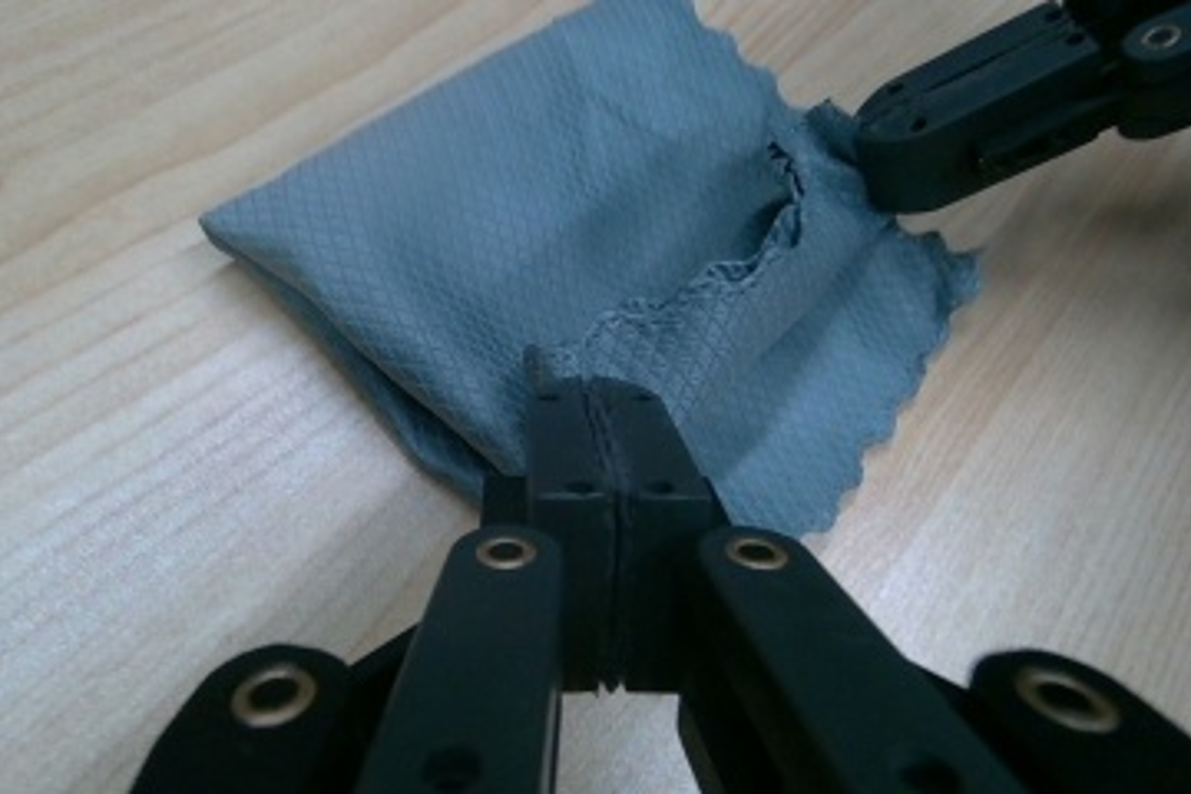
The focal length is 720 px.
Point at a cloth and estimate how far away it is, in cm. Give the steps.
Position in the image: (597, 216)
Edge pixels: (440, 83), (836, 506)
Apparent size = √((836 - 440)² + (506 - 83)²) = 579 px
Actual size ≈ 11.0 cm
Depth = focal length × actual size / apparent size = 720 × 11.0 / 579 = 13.7 cm
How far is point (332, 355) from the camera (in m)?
0.134
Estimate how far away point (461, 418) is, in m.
0.109
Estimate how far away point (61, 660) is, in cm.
10.7
